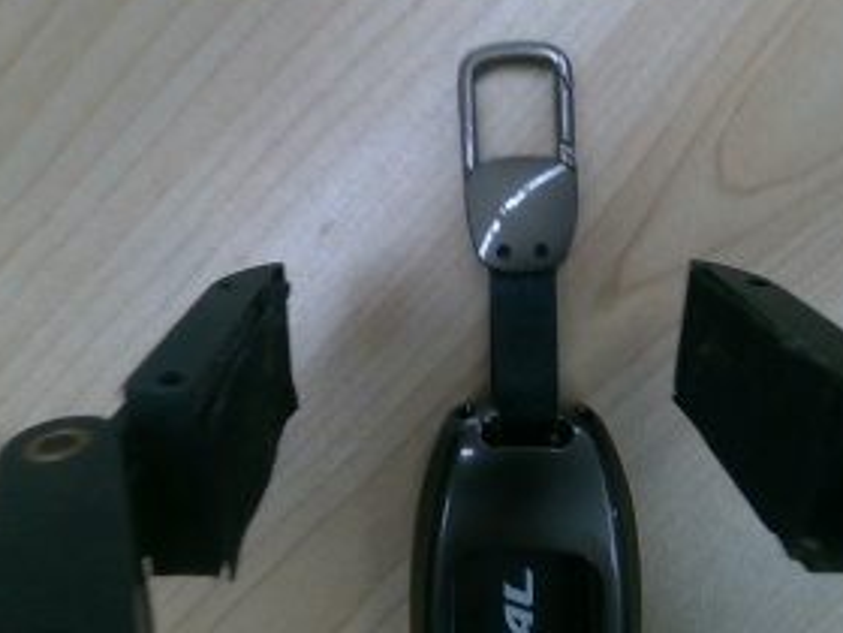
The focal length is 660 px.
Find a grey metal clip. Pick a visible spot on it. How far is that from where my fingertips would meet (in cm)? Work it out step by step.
Where the fingertips would meet: at (474, 315), depth ≈ 11.4 cm
Grey metal clip: at (519, 107), depth ≈ 12.7 cm
Forward = object depth - fingertip depth = 12.7 - 11.4 = 1.3 cm
Right of the fingertips ≈ 1.0 cm
Down from the fingertips ≈ -3.9 cm
Distance = √(forward² + right² + down²) = √(1.3² + 1.0² + (-3.9)²) = 4.2 cm
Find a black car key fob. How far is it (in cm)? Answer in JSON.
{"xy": [525, 535], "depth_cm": 11.1}
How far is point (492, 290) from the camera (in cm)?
11.9
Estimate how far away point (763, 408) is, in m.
0.078
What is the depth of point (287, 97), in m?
0.130
